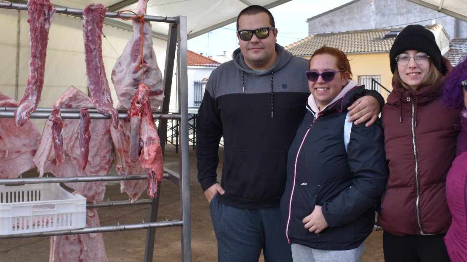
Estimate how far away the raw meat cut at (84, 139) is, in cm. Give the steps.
Endpoints: (85, 107), (84, 171)
Actual span: about 36.4 cm
Span in pixels = sqrt((85 - 84)^2 + (171 - 107)^2) = 64 px
Focal length: about 510 px
Distance from the camera = focal length * actual span / span in pixels = 510 * 36.4 / 64 = 290.1 cm
